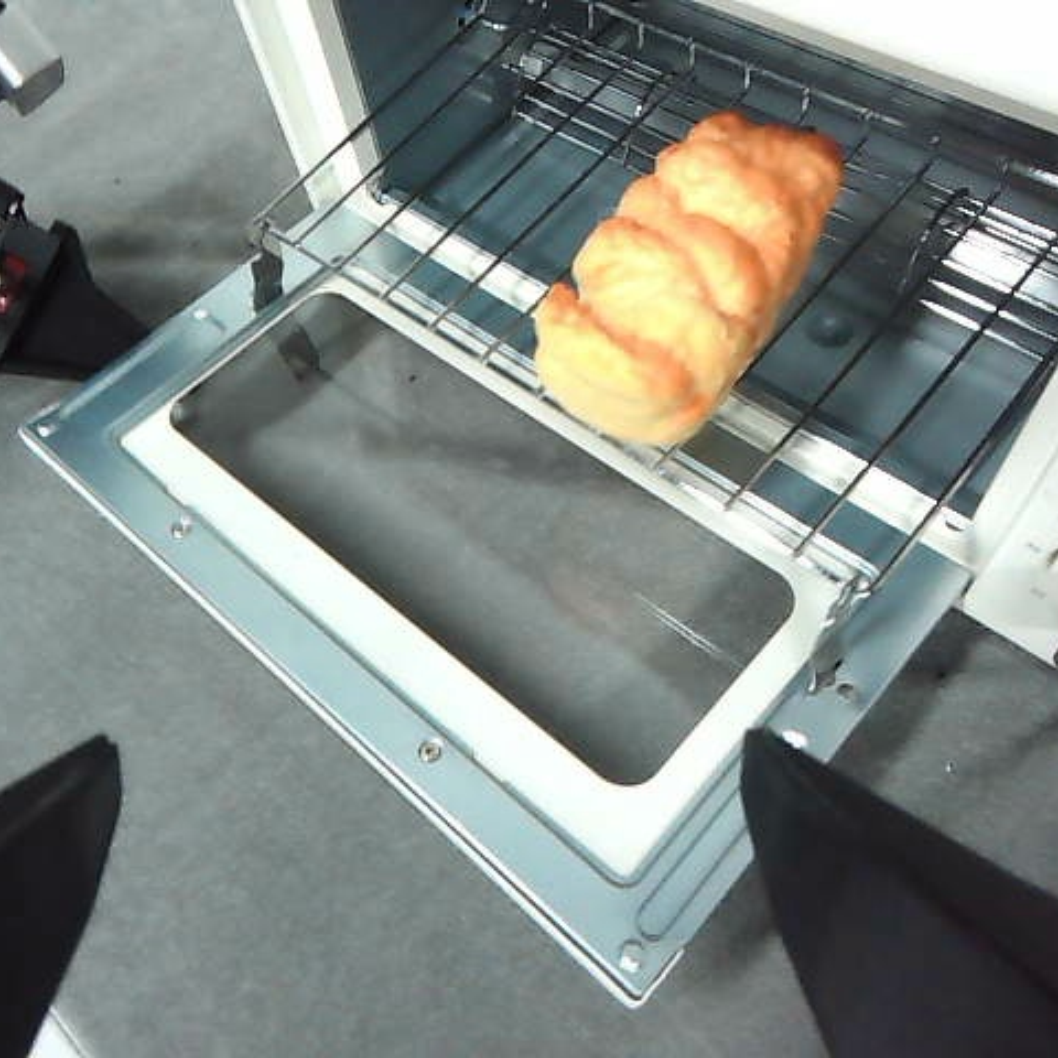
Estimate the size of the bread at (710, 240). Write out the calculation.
Physical span ≈ 10.3 cm
Opposite edges: (583, 418), (792, 128)
Span in pixels = √((792 - 583)² + (418 - 128)²) = 357 px
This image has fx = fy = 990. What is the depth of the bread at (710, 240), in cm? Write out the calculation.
Distance = focal length · physical span / span in pixels = 990 · 10.3 / 357 = 28.6 cm
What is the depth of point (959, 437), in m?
0.33
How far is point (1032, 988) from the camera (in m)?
0.07
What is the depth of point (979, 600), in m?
0.30
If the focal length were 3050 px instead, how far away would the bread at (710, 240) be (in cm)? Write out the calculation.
Distance = focal length · physical span / span in pixels = 3050 · 10.3 / 357 = 88.0 cm
